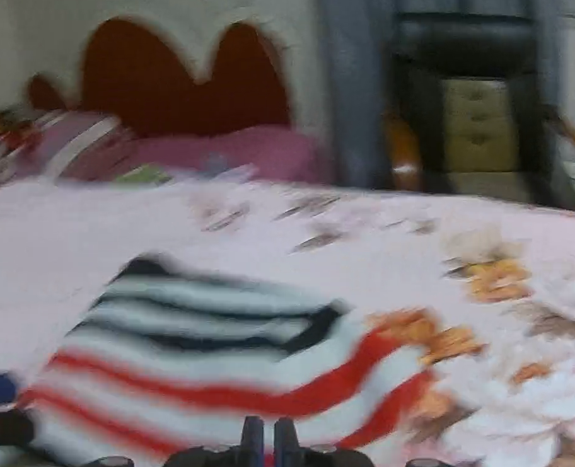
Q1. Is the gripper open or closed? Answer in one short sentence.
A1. It isn't clear from this photo, because only small dark parts show along the bottom edge.

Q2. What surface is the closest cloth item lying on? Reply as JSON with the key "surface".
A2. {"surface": "a pale surface with a floral print"}

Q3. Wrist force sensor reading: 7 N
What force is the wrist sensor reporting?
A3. 7 N

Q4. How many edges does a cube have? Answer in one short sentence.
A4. A cube has 12 edges.

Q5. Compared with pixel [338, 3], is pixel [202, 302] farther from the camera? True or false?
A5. false

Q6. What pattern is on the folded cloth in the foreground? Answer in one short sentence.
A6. It has red, black and white stripes.

